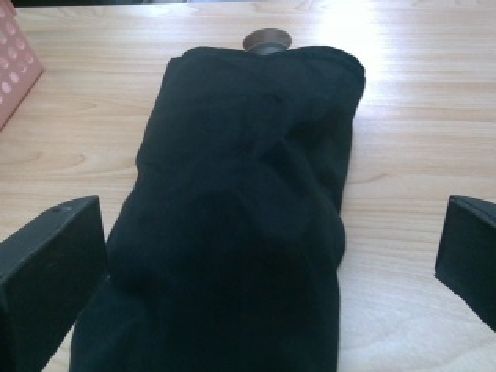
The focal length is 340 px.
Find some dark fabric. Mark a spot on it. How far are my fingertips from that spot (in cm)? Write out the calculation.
Where the fingertips would meet: at (268, 203), depth ≈ 11.2 cm
Dark fabric: at (215, 300), depth ≈ 15.8 cm
Forward = object depth - fingertip depth = 15.8 - 11.2 = 4.6 cm
Right of the fingertips ≈ -2.1 cm
Down from the fingertips ≈ 4.8 cm
Straight-line distance = sqrt(forward^2 + right^2 + down^2) = sqrt(4.6^2 + (-2.1)^2 + 4.8^2) = 7.0 cm
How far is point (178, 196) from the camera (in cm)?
17.9
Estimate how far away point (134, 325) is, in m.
0.160
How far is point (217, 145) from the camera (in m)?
0.192
